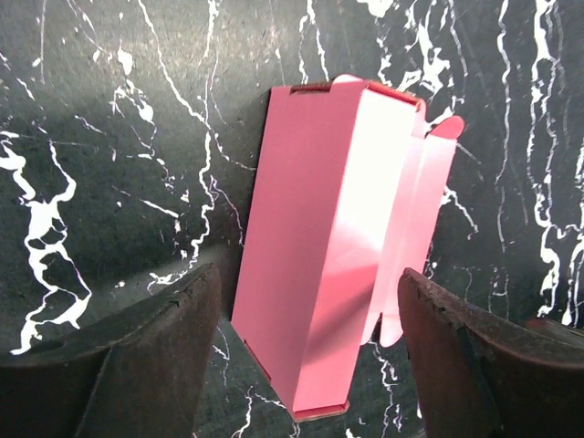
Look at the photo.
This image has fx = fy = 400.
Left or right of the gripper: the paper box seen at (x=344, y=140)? right
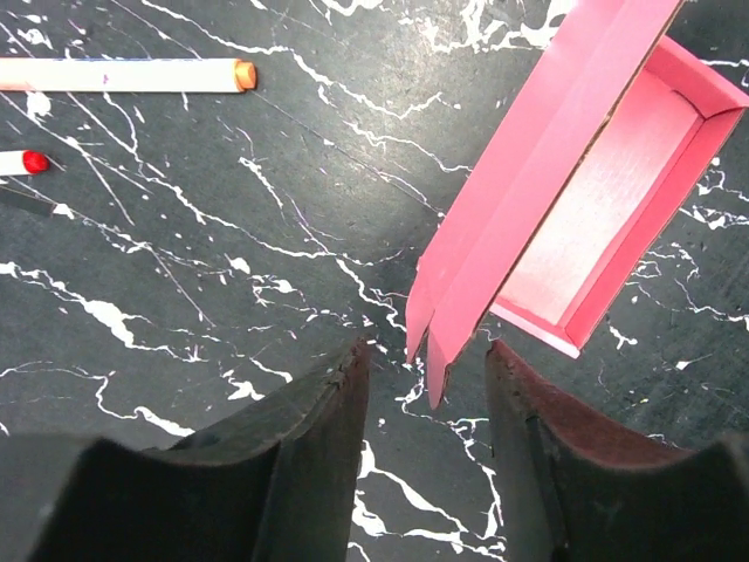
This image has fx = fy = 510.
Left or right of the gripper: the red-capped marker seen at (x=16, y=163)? left
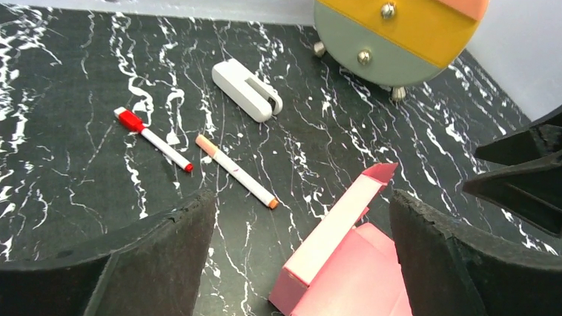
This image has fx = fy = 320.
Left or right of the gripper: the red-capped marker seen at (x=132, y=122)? left
